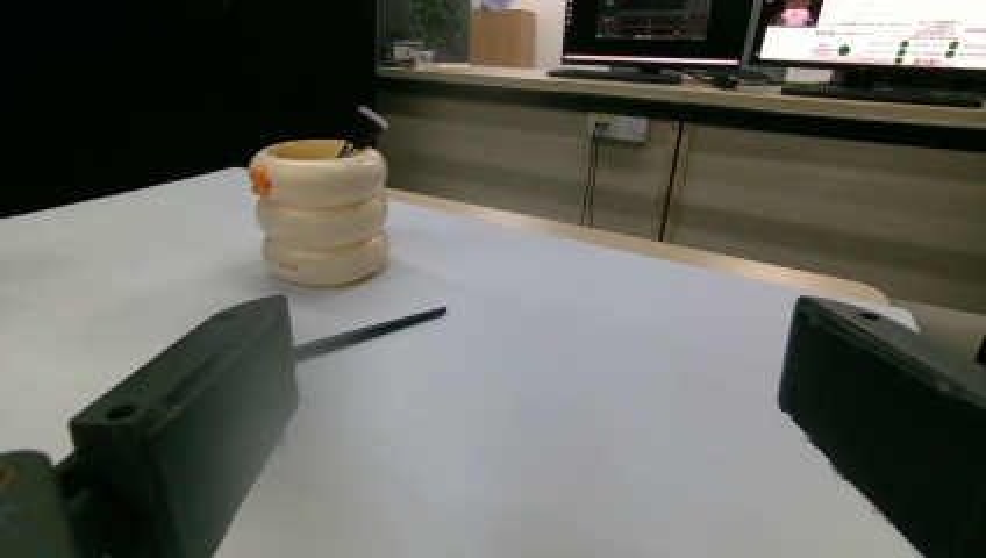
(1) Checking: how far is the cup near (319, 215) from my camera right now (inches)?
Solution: Approximately 14.5 inches
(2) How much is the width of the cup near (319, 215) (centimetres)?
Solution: Approximately 9.6 centimetres
